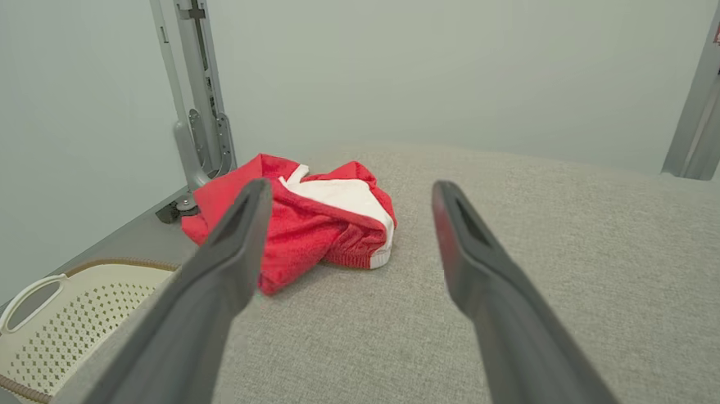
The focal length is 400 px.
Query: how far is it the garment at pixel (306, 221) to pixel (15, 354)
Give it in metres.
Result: They're about 0.559 m apart.
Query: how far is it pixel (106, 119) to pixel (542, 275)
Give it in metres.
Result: They're about 0.824 m apart.
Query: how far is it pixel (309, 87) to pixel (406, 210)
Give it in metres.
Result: They're about 0.594 m apart.
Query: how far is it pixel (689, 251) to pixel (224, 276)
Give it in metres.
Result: They're about 0.385 m apart.
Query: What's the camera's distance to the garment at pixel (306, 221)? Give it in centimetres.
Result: I'd say 31.5 cm.
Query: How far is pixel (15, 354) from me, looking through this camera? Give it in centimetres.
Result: Maybe 55.7 cm.
